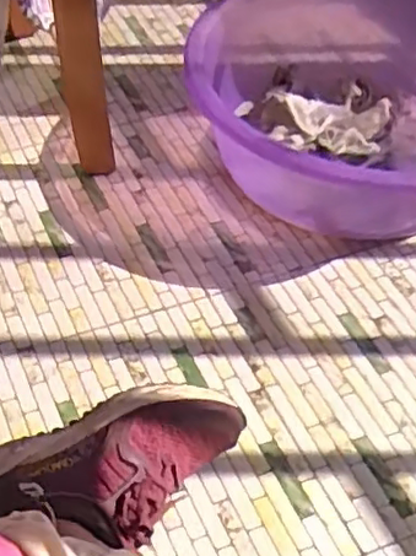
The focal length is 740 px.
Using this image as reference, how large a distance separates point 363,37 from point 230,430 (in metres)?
0.724

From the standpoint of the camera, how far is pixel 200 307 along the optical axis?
0.779 metres

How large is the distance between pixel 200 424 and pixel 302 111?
49.6cm

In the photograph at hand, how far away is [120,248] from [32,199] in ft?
0.439

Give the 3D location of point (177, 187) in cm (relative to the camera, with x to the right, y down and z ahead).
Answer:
(-4.0, -10.5, 91.0)

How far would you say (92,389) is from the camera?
0.700 meters

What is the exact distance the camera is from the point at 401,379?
0.735 m

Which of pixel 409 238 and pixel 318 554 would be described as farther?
pixel 409 238

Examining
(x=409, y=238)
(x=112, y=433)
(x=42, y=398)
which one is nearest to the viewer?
(x=112, y=433)

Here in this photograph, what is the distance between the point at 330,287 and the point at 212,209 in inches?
6.68

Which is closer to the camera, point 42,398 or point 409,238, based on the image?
point 42,398

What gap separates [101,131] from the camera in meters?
0.965

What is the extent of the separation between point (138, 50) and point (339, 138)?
0.345 m

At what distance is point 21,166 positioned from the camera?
0.917 meters

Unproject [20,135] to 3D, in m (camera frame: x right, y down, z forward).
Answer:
(-0.242, -0.180, 0.959)

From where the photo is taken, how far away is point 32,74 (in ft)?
3.542

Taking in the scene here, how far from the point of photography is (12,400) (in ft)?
2.213

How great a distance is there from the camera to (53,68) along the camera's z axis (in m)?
1.080

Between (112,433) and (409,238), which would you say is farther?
(409,238)

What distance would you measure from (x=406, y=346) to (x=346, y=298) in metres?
0.080

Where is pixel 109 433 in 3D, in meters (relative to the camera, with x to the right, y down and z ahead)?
(-0.076, 0.121, 0.559)

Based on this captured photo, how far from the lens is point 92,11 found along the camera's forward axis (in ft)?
2.953

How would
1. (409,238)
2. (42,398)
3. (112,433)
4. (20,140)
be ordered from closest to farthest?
1. (112,433)
2. (42,398)
3. (409,238)
4. (20,140)
